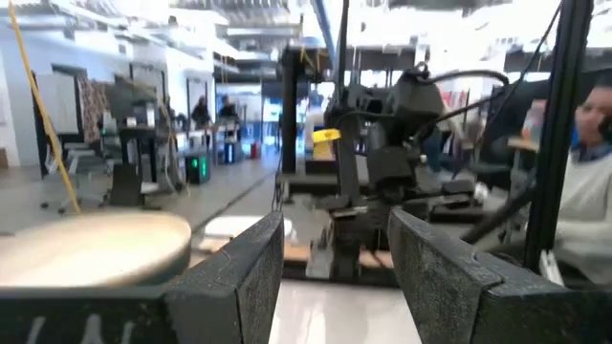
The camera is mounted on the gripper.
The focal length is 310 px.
- Depth reading at point [169, 184] (feet)? No need to be exact. Number only.
= 13
- Depth reading at point [269, 44] (feet)? No need to be exact. Number only.
= 17
- Relative to the camera, is point [414, 96] farther off than point [420, 294]?
= yes
